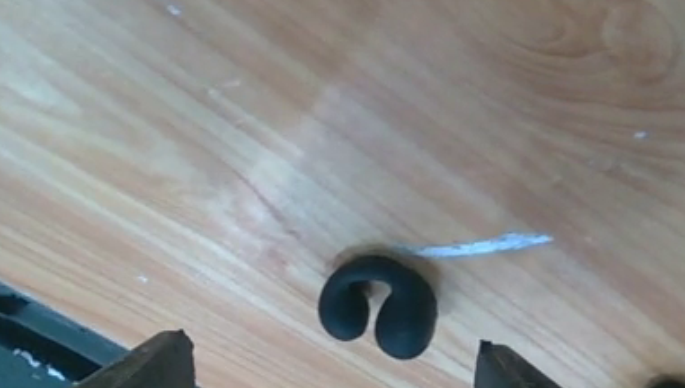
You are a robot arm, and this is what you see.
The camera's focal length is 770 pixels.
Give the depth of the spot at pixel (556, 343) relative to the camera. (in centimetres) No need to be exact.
I'd estimate 17 centimetres.

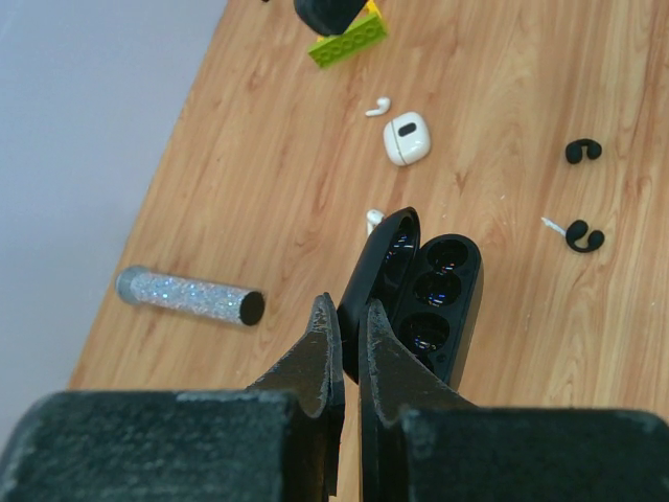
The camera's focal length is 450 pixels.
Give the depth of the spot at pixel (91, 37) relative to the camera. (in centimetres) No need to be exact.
I'd estimate 62 centimetres.

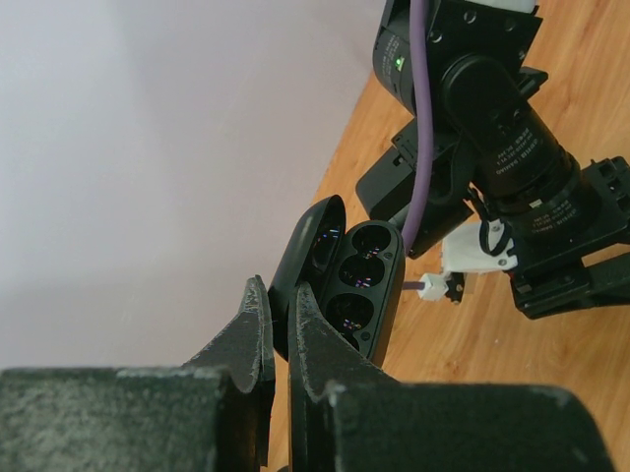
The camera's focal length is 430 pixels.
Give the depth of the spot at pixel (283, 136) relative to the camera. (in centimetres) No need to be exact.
I'd estimate 83 centimetres.

